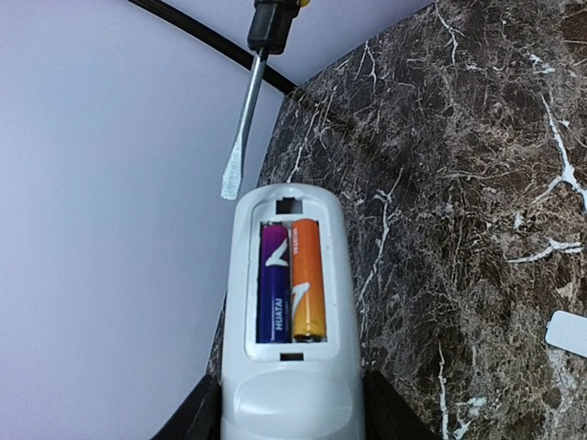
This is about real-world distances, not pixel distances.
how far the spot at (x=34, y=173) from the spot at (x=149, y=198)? 247 mm
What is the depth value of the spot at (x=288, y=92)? 847 mm
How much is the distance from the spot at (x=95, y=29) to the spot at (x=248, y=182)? 540 mm
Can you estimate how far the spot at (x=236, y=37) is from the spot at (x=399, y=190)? 642 mm
